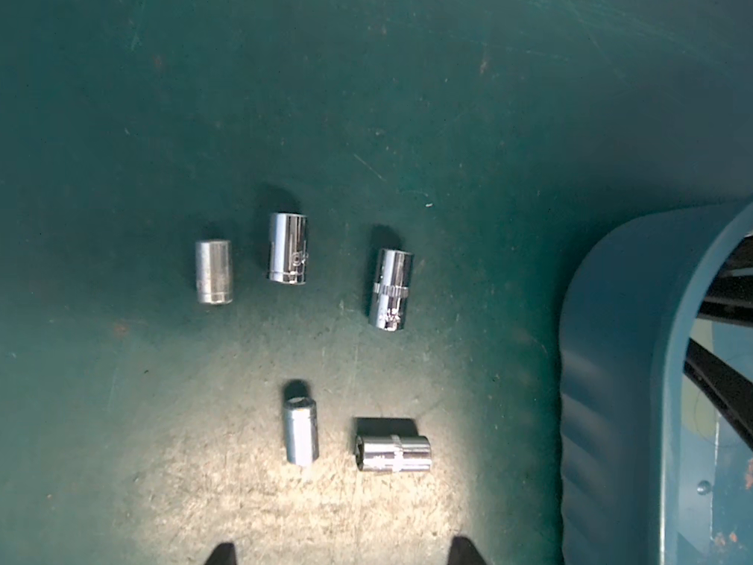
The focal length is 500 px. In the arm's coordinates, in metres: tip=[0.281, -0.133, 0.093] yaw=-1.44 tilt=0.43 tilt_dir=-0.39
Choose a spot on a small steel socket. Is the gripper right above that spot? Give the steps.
Small steel socket: pixel (214, 253)
Where the gripper would land: (295, 376)
Gap right in the image ≈ -0.025 m
Gap up in the image ≈ 0.042 m
Image right, in the arm's axes = (cos(yaw), sin(yaw)) = (cos(-1.44), sin(-1.44)) = (0.130, -0.991)
Image up, in the arm's axes = (-sin(yaw), cos(yaw)) = (0.991, 0.130)
Move = gap right × image right + gap up × image up = -0.025 × (0.130, -0.991) + 0.042 × (0.991, 0.130) = (0.038, 0.030) m
Target = tip + move = (0.281, -0.133) + (0.038, 0.030) = (0.319, -0.103) m
Length of the move = √(0.038² + 0.030²) = 0.048 m
Lined up (within 0.02 m)? 0.048 ≥ 0.02, so no
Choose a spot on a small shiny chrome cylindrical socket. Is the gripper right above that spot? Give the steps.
Small shiny chrome cylindrical socket: pixel (393, 271)
Where the gripper would land: (295, 376)
Gap right in the image ≈ 0.032 m
Gap up in the image ≈ 0.034 m
Image right, in the arm's axes = (cos(yaw), sin(yaw)) = (cos(-1.44), sin(-1.44)) = (0.130, -0.991)
Image up, in the arm's axes = (-sin(yaw), cos(yaw)) = (0.991, 0.130)
Move = gap right × image right + gap up × image up = 0.032 × (0.130, -0.991) + 0.034 × (0.991, 0.130) = (0.038, -0.027) m
Target = tip + move = (0.281, -0.133) + (0.038, -0.027) = (0.319, -0.160) m
Length of the move = √(0.038² + (-0.027)²) = 0.047 m
Lined up (within 0.02 m)? 0.047 ≥ 0.02, so no
